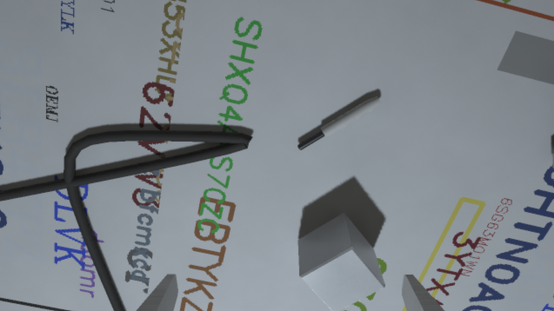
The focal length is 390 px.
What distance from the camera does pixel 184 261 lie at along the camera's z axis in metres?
0.284

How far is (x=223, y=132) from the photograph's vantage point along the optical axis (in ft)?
0.777

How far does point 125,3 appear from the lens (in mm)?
211

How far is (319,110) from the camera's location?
234mm

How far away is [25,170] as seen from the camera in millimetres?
255

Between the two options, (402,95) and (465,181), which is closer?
(402,95)

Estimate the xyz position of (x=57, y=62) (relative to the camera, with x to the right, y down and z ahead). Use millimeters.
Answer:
(-125, -53, 225)

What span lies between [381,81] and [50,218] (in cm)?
23.7

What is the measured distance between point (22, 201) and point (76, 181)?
0.160ft

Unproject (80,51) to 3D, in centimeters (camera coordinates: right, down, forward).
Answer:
(-11.1, -5.9, 22.2)

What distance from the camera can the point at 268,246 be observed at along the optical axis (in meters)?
0.276

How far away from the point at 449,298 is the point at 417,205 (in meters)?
0.089

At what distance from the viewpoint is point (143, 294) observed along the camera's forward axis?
0.977 ft

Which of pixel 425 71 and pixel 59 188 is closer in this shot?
pixel 425 71

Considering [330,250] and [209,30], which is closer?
[209,30]

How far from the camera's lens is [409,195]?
257 millimetres
